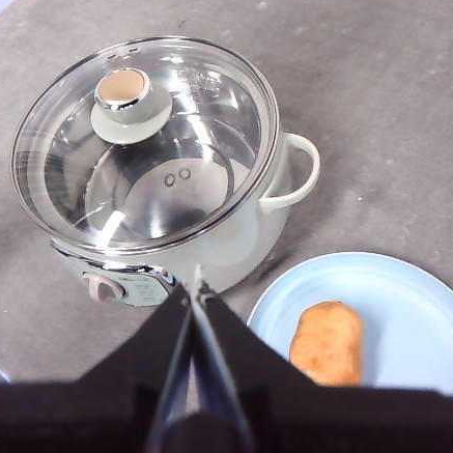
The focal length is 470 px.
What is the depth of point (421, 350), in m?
0.398
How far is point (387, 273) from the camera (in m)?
0.426
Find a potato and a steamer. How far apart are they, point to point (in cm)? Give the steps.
Potato: pixel (328, 342), depth ≈ 36.7 cm
Steamer: pixel (166, 256), depth ≈ 36.7 cm
Difference in the image plane ≈ 14.4 cm
Depth difference = 36.7 − 36.7 = 0.0 cm
Distance = √(difference in the image plane² + depth difference²) = √(14.4² + 0.0²) = 14.4 cm
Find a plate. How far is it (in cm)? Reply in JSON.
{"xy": [434, 318], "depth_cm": 40.6}
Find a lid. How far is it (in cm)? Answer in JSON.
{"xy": [166, 163], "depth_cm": 53.1}
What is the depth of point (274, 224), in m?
0.418
